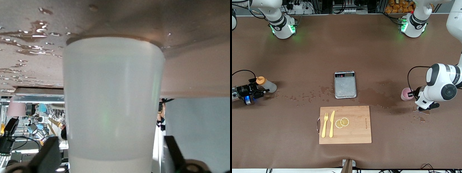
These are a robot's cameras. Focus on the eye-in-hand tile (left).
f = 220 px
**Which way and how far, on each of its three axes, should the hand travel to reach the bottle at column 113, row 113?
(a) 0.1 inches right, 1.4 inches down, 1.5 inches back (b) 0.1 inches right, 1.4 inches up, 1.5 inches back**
b

